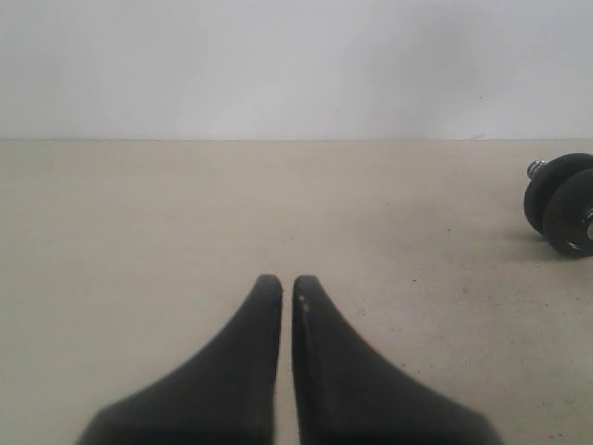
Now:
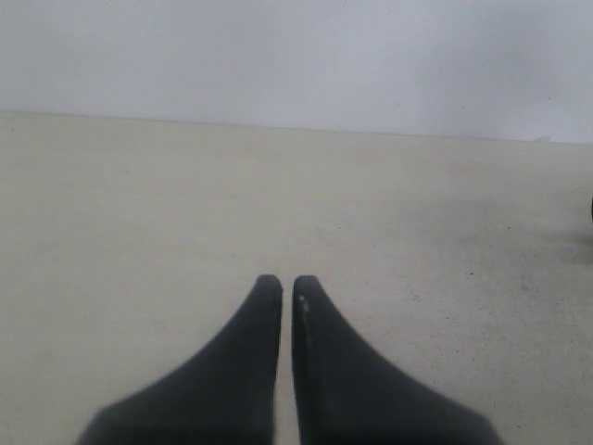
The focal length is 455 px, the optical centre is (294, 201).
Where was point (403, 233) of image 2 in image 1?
[347, 243]
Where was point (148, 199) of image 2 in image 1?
[78, 228]
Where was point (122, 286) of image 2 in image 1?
[48, 329]
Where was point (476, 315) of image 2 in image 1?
[420, 324]
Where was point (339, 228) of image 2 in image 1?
[282, 244]
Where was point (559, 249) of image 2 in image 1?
[496, 248]
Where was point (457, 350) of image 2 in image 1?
[402, 363]
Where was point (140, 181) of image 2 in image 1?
[68, 208]
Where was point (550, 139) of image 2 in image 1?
[485, 137]
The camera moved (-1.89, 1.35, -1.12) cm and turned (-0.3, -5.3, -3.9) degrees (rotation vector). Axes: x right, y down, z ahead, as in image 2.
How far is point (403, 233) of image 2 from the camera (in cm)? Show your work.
Same point in image 1: (347, 243)
Lens distortion: small
With the camera's turn undone = (347, 243) rotated by (0.3, 5.3, 3.9) degrees = (387, 246)
Parallax in x = 387 - 403 = -16 px
Pixels from centre = 387 - 294 = 93 px
Depth = (focal length · move right - pixels from centre · move ahead) / parallax = (455 · (-1.89) - 93 · (-1.12)) / (-16) = (-859.95 - (-104.16)) / (-16) = -755.79 / (-16) = 47.2 cm
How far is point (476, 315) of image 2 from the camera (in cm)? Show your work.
Same point in image 1: (420, 324)
Lens distortion: small
With the camera's turn undone = (420, 324) rotated by (0.3, 5.3, 3.9) degrees = (457, 335)
Parallax in y = 335 - 315 = 20 px
Pixels from centre = 335 - 201 = 134 px
Depth = (focal length · move down - pixels from centre · move ahead) / parallax = (455 · 1.35 - 134 · (-1.12)) / 20 = (614.25 - (-150.08)) / 20 = 764.33 / 20 = 38.2 cm
